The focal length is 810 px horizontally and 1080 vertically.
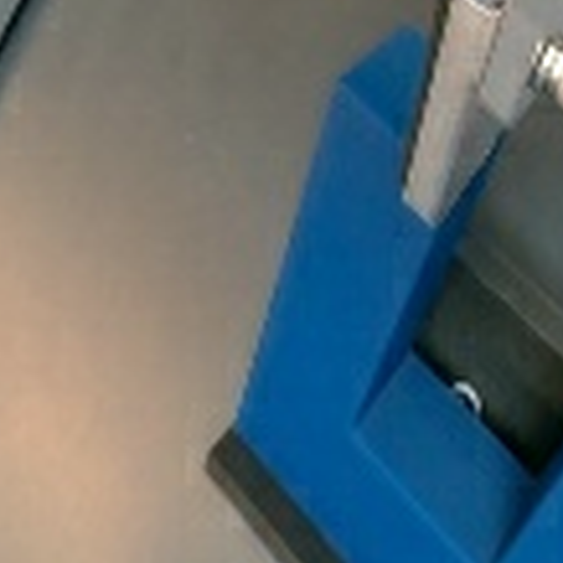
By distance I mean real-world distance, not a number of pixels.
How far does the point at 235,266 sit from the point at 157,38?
0.229ft

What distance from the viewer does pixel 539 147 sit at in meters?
0.25

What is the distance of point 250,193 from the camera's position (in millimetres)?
275

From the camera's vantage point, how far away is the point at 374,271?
0.601 feet

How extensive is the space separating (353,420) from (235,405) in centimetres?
7.5

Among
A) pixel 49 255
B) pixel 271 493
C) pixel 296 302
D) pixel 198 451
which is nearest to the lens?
pixel 296 302

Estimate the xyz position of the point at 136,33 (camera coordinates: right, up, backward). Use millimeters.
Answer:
(-53, 69, -290)

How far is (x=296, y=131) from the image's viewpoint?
0.27 meters

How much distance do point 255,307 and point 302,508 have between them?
5.8cm

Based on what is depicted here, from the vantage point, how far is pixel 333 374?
0.20 meters

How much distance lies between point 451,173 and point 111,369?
186 millimetres

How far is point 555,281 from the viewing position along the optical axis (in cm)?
24.6

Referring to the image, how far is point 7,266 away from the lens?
0.30 m

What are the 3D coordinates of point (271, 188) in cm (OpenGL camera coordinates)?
(-0.4, 2.4, -27.3)

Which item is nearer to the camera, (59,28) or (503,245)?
(503,245)

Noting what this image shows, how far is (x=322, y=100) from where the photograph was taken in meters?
0.27

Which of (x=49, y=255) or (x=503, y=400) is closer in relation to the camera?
(x=503, y=400)

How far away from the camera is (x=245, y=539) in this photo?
0.891 ft

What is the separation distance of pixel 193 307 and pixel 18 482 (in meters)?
0.09

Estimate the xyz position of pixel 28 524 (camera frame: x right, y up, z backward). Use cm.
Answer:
(-9.2, -6.6, -29.6)

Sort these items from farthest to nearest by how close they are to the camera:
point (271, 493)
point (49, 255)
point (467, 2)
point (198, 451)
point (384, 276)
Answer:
point (49, 255), point (198, 451), point (271, 493), point (384, 276), point (467, 2)

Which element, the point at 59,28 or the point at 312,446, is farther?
the point at 59,28

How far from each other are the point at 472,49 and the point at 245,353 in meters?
0.17
